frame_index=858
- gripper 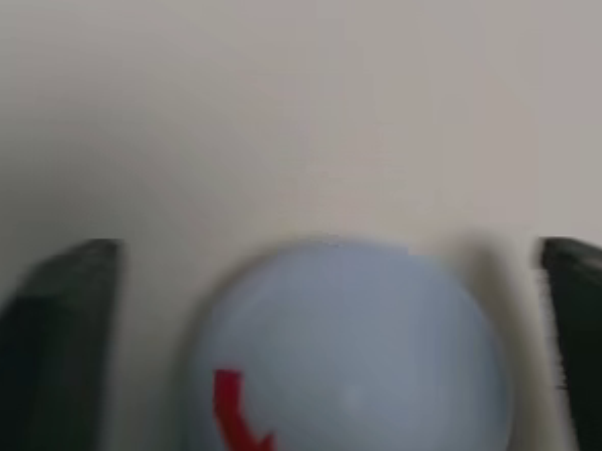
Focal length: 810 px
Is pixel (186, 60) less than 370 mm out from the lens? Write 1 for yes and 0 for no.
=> 1
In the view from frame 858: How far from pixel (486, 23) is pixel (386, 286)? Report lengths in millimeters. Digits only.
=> 70
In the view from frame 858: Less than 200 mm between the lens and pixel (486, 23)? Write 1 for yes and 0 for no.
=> 1
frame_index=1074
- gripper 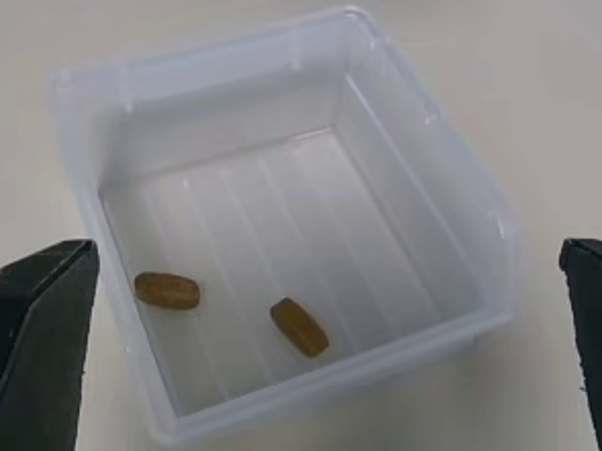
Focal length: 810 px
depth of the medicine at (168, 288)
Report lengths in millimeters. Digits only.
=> 238
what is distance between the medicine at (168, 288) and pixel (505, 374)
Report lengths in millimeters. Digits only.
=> 104
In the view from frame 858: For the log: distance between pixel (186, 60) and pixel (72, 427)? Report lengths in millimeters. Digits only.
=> 97
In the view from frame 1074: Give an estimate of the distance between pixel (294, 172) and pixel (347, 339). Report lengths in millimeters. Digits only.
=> 69
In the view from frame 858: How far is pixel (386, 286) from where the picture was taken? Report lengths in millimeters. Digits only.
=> 125
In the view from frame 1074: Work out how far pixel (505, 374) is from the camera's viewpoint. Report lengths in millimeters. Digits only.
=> 242
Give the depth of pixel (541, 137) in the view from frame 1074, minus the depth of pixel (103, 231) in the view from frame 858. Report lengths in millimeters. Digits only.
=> 150
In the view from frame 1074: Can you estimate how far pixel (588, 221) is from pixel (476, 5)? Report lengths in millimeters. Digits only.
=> 123
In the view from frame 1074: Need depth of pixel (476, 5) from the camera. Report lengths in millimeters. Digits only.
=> 355
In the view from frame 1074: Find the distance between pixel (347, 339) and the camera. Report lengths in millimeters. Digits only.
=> 241
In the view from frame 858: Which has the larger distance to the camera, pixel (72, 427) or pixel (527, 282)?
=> pixel (527, 282)
